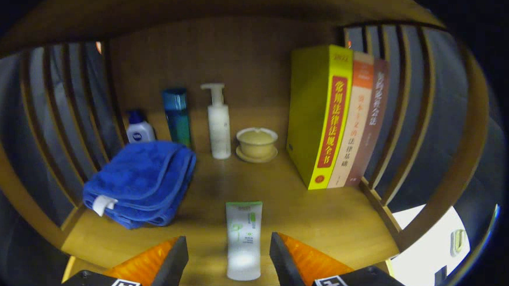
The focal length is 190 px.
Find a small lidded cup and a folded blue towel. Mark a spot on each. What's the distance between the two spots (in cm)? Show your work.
Small lidded cup: pixel (256, 144), depth ≈ 38.4 cm
Folded blue towel: pixel (142, 181), depth ≈ 27.1 cm
Offset in the image plane ≈ 20.4 cm
Depth offset = 38.4 − 27.1 = 11.3 cm
Total distance = √(offset in the image plane² + depth offset²) = √(20.4² + 11.3²) = 23.3 cm
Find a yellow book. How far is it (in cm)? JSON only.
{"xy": [320, 114], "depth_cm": 25.2}
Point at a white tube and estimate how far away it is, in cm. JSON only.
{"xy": [244, 239], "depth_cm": 22.6}
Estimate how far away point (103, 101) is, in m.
0.35
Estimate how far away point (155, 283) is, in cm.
7.5
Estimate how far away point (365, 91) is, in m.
0.21
